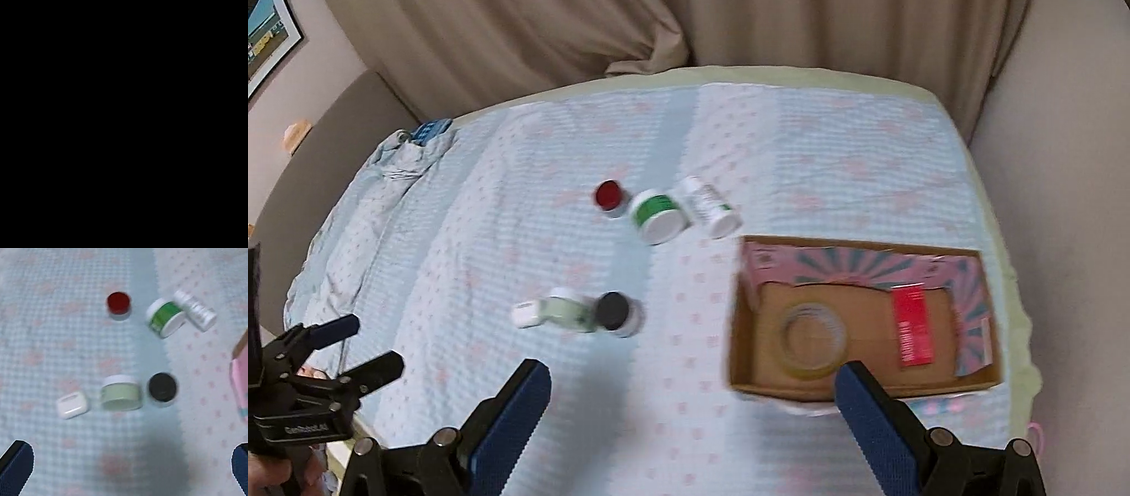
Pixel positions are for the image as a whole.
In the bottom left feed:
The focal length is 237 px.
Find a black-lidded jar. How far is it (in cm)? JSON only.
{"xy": [163, 387], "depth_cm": 44.2}
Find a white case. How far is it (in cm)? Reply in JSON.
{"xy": [72, 405], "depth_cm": 45.2}
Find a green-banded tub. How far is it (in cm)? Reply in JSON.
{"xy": [164, 317], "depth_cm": 48.4}
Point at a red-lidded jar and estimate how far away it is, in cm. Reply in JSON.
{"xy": [118, 304], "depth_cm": 52.2}
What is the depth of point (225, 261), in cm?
64.6
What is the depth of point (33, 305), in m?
0.56
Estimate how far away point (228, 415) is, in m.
0.46
